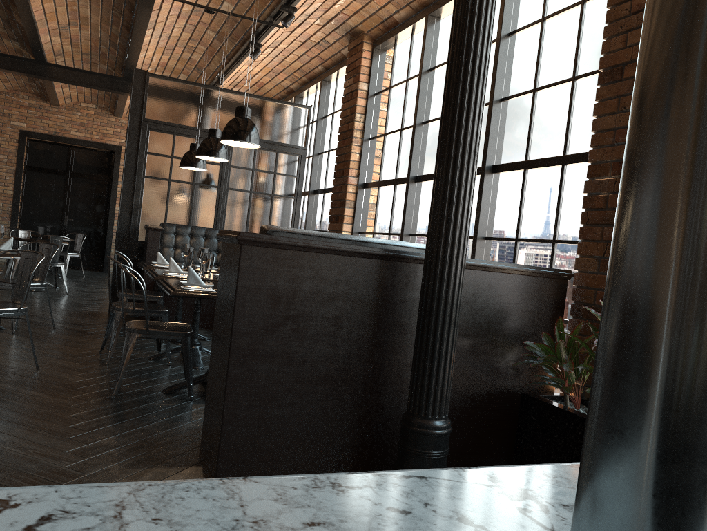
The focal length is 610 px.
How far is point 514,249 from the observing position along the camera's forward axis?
175 inches

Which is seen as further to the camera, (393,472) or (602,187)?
(602,187)

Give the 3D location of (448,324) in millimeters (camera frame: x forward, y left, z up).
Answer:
(2884, -447, -278)

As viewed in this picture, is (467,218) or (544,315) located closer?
(467,218)

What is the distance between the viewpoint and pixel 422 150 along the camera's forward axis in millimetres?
5839

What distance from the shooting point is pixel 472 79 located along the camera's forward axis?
284 centimetres

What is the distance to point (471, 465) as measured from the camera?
11.1ft

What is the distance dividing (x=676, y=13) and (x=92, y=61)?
11112 millimetres

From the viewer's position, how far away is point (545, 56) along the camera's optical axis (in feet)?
14.2

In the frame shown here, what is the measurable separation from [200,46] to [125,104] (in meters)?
4.33

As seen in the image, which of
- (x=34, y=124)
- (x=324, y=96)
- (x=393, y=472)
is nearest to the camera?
(x=393, y=472)

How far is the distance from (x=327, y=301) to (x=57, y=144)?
41.6 ft

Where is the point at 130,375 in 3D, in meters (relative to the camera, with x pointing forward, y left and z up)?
(4.62, 1.68, -0.83)

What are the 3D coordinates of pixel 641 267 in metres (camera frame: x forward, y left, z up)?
(0.27, -0.12, 0.00)

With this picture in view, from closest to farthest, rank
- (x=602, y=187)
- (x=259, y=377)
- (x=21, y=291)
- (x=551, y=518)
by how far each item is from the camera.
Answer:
1. (x=551, y=518)
2. (x=259, y=377)
3. (x=602, y=187)
4. (x=21, y=291)

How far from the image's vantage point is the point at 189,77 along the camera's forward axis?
33.0ft

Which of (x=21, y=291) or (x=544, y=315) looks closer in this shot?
(x=544, y=315)

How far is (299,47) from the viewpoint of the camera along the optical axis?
805cm

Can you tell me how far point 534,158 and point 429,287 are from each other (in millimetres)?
1909

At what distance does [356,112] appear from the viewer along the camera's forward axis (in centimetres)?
694

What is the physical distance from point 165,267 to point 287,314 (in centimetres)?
346

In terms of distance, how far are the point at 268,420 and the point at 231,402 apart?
20cm

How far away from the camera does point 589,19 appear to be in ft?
13.0
